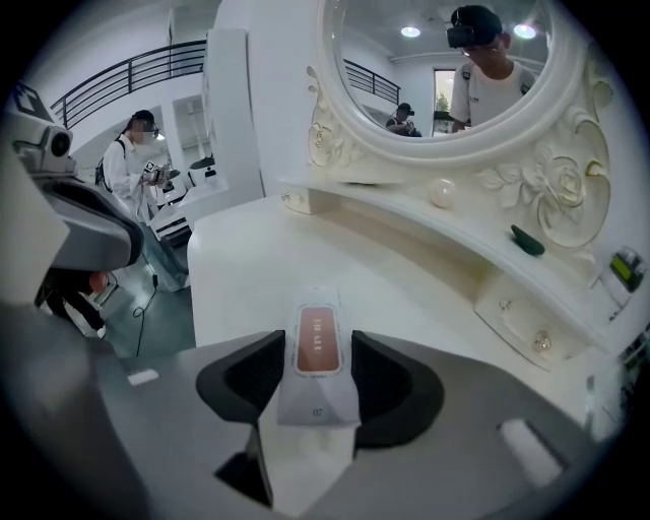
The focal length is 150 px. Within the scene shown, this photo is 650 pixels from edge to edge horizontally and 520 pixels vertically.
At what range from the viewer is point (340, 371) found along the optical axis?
8.8cm

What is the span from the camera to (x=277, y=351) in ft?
0.279

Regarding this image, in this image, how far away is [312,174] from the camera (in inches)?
17.65

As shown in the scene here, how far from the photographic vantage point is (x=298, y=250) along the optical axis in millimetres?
270

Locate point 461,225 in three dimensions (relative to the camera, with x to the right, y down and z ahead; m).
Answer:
(0.163, -0.035, 0.140)

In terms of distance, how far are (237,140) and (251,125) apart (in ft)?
0.464

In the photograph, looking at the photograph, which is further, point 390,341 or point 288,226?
point 288,226

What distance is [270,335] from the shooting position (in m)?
0.089

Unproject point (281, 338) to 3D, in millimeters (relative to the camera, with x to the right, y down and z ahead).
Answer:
(-26, 55, 92)

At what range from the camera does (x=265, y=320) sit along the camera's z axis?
16.3 centimetres

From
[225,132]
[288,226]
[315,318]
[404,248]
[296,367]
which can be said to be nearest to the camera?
[296,367]

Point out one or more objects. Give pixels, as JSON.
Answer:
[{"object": "white box", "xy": [319, 401]}]

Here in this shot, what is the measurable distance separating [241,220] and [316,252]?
27.1 centimetres

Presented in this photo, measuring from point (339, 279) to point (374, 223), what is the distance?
19.2cm

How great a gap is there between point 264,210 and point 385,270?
387 mm

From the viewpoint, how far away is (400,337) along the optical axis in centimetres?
13.8

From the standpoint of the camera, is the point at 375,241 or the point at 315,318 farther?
the point at 375,241

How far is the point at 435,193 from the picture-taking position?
17.6cm
